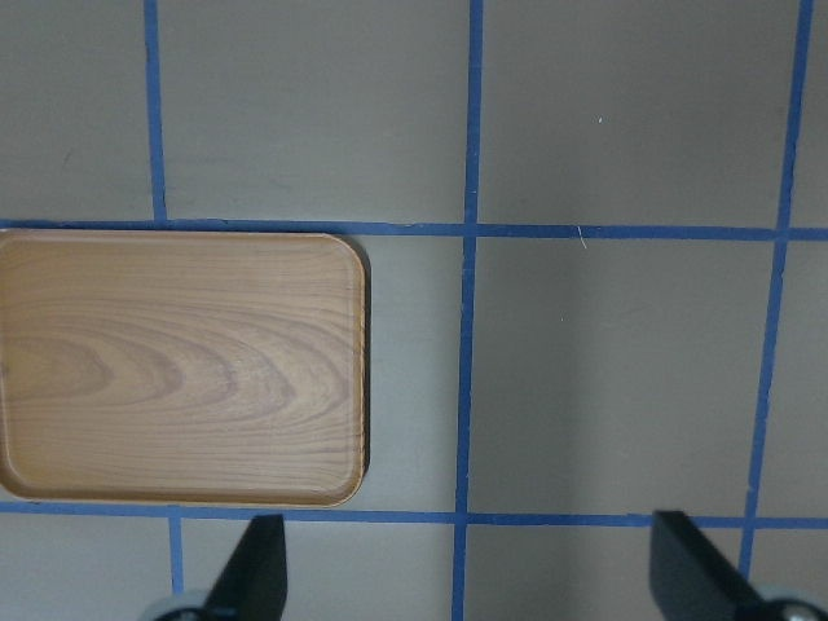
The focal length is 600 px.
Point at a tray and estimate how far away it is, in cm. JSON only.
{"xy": [183, 368], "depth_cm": 48.2}
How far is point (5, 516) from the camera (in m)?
0.51
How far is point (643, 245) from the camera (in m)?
0.47
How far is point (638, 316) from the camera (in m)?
0.47
